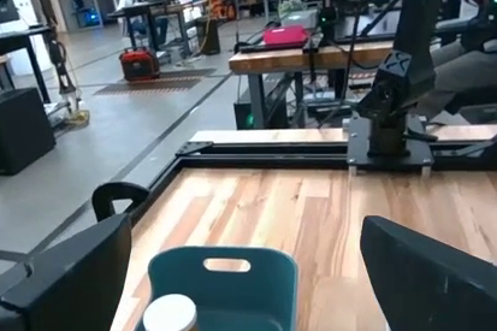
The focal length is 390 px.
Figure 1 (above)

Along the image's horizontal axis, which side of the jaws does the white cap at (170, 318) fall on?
Left.

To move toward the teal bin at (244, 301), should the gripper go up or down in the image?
Down.

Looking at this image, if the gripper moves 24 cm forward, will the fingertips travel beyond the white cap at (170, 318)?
Yes.

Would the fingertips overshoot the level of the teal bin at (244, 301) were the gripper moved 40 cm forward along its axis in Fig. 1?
Yes.

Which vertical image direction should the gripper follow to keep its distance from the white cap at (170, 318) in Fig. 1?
Up.

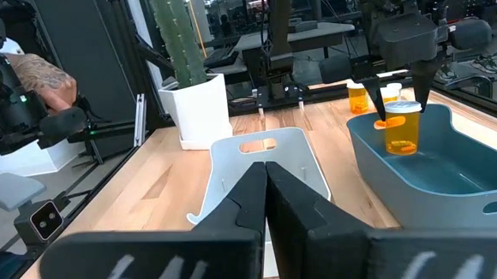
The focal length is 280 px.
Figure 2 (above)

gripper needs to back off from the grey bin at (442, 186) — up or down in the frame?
Up.

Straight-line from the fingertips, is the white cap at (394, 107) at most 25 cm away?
No.

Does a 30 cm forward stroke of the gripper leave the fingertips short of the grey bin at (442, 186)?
No.

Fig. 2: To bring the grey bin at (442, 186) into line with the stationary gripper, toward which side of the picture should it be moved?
Left.

